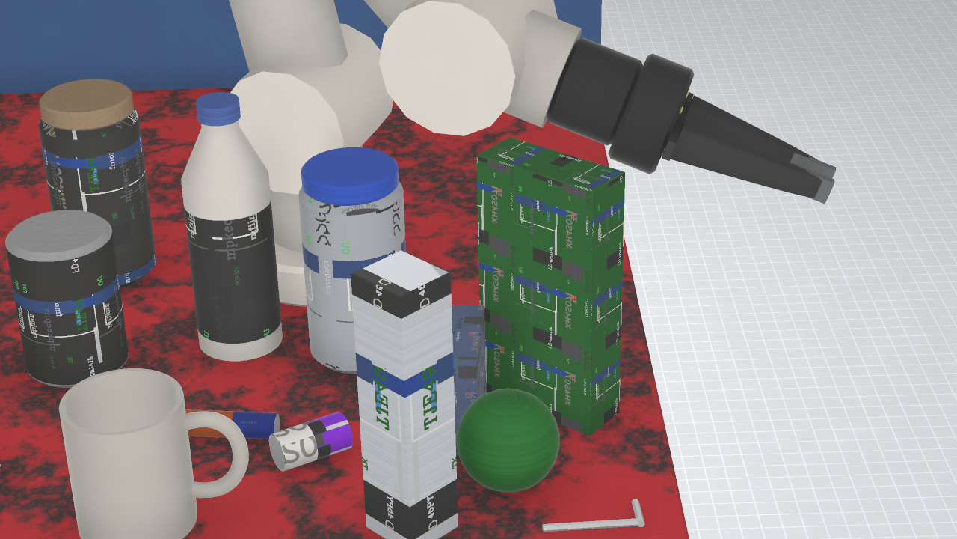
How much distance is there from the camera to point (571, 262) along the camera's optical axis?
3.662 ft

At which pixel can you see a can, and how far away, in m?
(67, 296), 1.198 m

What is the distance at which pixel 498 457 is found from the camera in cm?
107.7

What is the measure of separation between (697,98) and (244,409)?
1.288ft

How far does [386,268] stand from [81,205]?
0.409 m

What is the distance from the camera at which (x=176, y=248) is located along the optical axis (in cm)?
142.3

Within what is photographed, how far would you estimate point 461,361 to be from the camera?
1.116 metres

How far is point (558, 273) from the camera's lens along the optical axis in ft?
3.699

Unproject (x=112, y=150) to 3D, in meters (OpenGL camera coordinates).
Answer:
(-0.278, 0.090, -1.307)

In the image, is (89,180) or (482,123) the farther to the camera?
(89,180)

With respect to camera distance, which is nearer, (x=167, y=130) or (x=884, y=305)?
(x=167, y=130)

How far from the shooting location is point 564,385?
1.165 metres

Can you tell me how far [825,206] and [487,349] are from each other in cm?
206.3

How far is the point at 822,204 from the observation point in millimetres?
3163

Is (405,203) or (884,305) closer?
(405,203)

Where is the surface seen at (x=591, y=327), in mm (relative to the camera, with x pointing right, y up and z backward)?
(74, -38, -1128)

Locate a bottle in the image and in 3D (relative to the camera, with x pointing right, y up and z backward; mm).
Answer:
(230,237), at (-175, 22, -1216)

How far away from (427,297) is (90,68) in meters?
0.837

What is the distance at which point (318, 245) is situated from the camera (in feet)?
3.928
